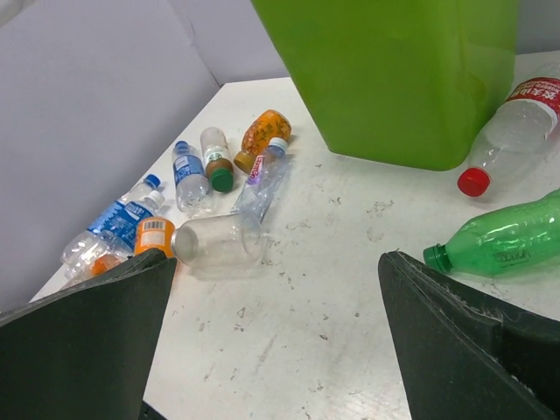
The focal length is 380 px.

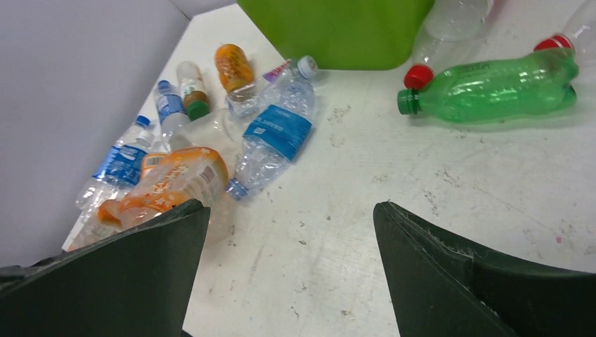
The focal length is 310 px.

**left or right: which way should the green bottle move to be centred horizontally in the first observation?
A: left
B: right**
A

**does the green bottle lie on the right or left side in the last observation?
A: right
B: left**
A

